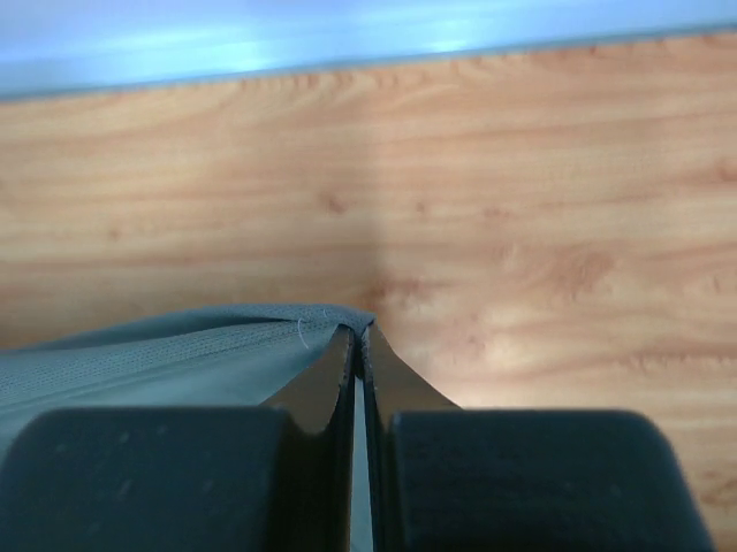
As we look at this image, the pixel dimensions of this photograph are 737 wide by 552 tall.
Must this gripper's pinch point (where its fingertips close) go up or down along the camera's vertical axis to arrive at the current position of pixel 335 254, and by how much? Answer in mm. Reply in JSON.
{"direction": "up", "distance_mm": 33}

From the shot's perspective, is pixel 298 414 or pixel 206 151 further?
pixel 206 151

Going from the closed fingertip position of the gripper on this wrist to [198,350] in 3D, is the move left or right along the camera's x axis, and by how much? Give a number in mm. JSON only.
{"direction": "left", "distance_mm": 73}

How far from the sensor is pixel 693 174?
0.895 ft

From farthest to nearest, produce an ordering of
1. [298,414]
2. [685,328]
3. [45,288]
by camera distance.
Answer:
[45,288]
[685,328]
[298,414]

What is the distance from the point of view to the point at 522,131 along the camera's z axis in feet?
0.922

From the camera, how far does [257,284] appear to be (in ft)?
0.950

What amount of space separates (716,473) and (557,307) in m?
0.136

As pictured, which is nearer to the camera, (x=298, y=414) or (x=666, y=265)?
(x=298, y=414)

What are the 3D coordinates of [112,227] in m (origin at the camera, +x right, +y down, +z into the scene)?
(-0.169, -0.032, 0.298)

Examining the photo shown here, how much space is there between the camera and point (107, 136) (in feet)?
0.986

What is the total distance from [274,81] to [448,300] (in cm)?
18.3

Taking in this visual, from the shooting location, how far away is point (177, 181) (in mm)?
296

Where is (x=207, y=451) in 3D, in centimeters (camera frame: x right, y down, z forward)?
(-1.1, 1.3, 3.3)

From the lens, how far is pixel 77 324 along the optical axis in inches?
11.70

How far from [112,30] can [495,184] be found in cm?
26.1

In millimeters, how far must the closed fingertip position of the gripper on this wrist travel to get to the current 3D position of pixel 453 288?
144

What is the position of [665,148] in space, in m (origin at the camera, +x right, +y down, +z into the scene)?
(0.188, -0.078, 0.274)

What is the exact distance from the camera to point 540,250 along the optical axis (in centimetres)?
27.8

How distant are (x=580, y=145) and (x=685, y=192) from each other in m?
0.070

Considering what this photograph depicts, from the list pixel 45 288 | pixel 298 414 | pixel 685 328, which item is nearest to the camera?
pixel 298 414

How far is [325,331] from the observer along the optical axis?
0.174 m

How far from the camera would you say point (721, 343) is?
26.8cm

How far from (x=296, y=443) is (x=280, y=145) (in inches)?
10.82

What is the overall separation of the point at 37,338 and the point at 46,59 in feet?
0.620

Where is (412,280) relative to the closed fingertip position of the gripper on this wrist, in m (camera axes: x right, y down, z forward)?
(0.032, -0.016, 0.134)
